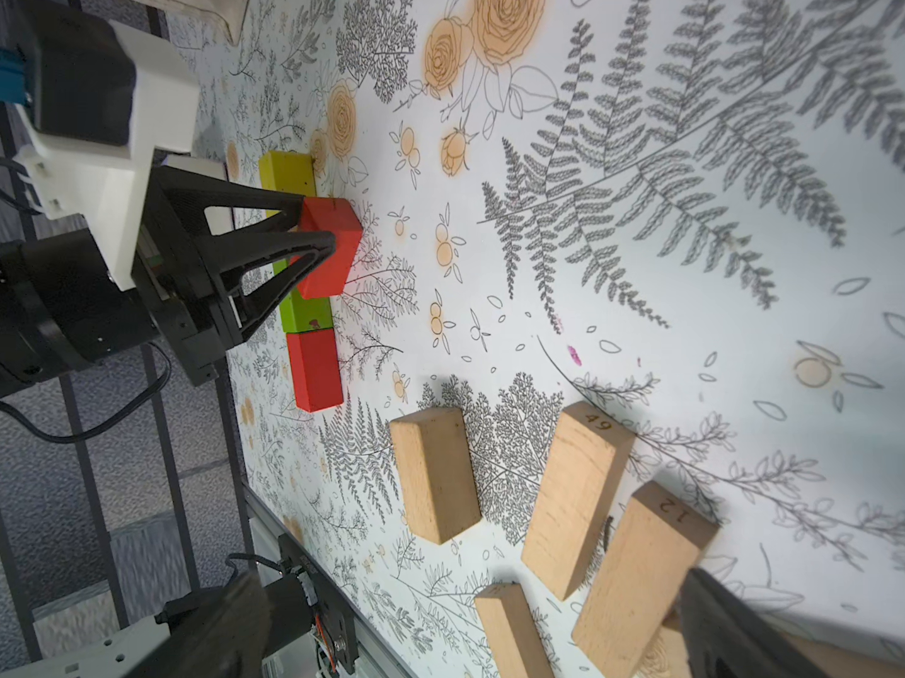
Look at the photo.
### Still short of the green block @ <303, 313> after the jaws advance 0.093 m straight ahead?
Yes

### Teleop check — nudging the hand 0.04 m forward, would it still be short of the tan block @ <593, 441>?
Yes

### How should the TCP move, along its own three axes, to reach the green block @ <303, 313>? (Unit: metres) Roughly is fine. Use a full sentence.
Using the gripper's own axes, the move from the fingertips to the green block @ <303, 313> is 0.13 m left, 0.03 m down and 0.23 m forward.

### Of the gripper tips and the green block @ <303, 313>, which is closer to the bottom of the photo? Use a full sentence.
The gripper tips are nearer the bottom of the photo than the green block @ <303, 313>.

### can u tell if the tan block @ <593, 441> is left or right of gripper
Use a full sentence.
To grasp the tan block @ <593, 441>, the jaws have to slide right.

